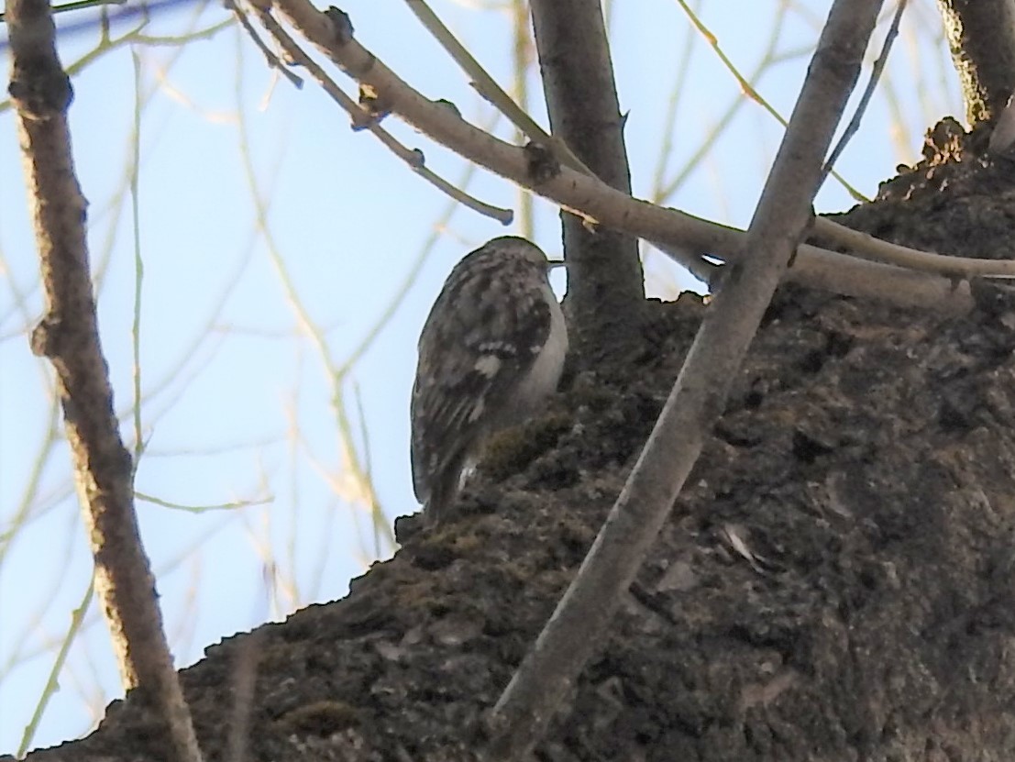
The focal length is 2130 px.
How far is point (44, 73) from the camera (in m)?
0.361
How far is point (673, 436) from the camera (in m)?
0.439
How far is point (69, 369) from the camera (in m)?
0.368
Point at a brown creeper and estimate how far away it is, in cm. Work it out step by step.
Location: (482, 361)
Edge pixels: (429, 520), (529, 244)
Apparent size = √((529 - 429)² + (520 - 244)²) = 294 px
True size ≈ 10.8 cm
Distance from the camera = focal length × true size / apparent size = 2130 × 10.8 / 294 = 78.2 cm
